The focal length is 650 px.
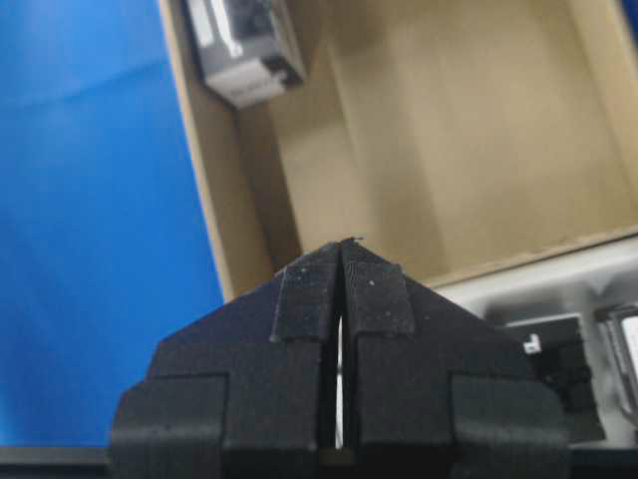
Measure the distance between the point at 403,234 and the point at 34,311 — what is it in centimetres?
25.2

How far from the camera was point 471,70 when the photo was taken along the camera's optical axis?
0.379 meters

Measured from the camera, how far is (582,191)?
14.18 inches

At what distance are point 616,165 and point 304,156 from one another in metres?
0.174

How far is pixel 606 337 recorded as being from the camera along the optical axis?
0.314 m

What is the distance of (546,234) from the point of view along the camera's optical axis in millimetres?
363

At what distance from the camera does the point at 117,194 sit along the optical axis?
17.21 inches

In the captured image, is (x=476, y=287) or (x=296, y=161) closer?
(x=476, y=287)

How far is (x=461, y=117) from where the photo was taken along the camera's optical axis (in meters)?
0.378

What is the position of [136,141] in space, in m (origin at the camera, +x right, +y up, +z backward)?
(-0.119, 0.070, -0.439)

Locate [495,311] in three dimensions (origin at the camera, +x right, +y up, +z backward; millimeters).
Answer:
(95, -34, -348)

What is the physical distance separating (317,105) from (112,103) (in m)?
0.148

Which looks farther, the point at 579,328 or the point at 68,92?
the point at 68,92

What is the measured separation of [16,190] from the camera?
459 mm

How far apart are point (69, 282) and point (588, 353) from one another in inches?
12.59

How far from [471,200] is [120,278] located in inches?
8.92

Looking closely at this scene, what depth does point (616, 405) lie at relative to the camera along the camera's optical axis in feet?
1.061

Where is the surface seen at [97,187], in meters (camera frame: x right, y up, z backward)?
(-0.146, 0.040, -0.442)

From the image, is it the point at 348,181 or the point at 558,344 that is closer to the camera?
the point at 558,344

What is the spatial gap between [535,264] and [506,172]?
7.0cm

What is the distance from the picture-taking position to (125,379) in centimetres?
42.2
